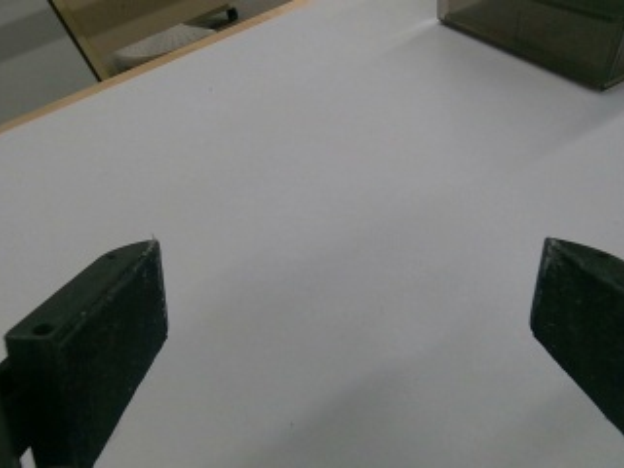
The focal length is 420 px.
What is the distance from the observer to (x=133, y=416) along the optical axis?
155 mm

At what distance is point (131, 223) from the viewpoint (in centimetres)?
22.9

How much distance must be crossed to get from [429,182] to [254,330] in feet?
0.352

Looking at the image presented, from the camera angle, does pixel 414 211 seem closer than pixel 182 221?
Yes

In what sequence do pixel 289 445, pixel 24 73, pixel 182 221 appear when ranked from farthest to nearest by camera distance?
1. pixel 24 73
2. pixel 182 221
3. pixel 289 445

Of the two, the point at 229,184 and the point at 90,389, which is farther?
the point at 229,184

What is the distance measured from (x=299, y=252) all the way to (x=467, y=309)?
2.92 inches

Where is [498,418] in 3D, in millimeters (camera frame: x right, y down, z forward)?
(57, 57, 131)

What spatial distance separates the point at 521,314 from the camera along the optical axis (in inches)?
5.96

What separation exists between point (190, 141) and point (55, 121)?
0.145m

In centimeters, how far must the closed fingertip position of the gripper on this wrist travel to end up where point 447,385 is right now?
6.3

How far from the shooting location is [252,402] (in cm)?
15.0

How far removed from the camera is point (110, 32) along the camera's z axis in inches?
46.93

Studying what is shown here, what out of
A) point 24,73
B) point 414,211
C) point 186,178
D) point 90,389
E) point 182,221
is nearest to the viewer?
point 90,389

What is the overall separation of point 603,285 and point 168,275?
171 millimetres

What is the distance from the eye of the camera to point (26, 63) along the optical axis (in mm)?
1112

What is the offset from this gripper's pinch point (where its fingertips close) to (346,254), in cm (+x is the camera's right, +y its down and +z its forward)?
(0.8, 0.1, 7.2)

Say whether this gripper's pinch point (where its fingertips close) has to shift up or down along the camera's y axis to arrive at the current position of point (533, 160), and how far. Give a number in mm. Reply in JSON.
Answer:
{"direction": "up", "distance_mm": 42}

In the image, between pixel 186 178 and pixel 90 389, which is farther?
pixel 186 178

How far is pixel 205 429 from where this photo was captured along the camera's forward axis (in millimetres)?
146

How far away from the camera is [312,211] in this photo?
8.15 inches

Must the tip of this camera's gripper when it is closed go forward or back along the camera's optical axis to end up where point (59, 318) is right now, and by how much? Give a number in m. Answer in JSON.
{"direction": "back", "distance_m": 0.050}

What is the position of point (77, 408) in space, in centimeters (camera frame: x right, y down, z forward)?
(-3.6, 2.7, 6.3)

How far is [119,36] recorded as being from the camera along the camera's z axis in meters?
1.211

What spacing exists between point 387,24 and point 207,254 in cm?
23.5

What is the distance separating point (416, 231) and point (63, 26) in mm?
1306

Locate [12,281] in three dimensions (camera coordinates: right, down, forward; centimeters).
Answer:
(-15.8, 2.5, 21.8)
